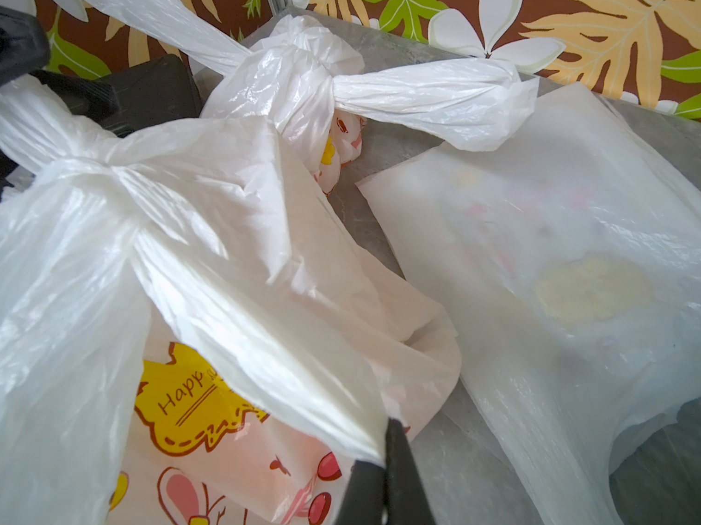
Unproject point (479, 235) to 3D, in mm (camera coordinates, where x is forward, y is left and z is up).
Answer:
(325, -141, 27)

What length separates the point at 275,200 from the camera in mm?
133

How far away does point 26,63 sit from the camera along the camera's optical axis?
0.383 ft

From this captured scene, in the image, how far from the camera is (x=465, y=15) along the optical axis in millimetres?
484

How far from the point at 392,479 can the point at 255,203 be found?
103 mm

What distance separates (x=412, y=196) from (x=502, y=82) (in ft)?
0.556

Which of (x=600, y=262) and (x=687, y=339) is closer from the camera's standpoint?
(x=687, y=339)

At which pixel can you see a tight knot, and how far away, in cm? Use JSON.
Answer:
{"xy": [335, 92], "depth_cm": 25.9}

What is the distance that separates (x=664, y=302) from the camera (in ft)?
0.822

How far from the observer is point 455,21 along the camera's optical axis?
0.500m

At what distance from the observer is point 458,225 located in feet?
1.100

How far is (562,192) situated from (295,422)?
0.369 metres

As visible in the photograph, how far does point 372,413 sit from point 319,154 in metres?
0.236

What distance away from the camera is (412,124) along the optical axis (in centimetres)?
24.9

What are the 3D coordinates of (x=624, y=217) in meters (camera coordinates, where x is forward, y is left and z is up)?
(0.293, -0.283, 0.043)

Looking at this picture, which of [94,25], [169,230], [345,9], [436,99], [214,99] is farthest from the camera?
[345,9]

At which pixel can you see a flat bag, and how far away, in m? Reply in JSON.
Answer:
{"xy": [587, 281], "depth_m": 0.280}

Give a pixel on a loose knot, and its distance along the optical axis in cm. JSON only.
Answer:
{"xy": [82, 164], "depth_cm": 11.7}

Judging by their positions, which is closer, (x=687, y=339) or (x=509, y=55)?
(x=687, y=339)

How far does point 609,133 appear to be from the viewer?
33.0 cm
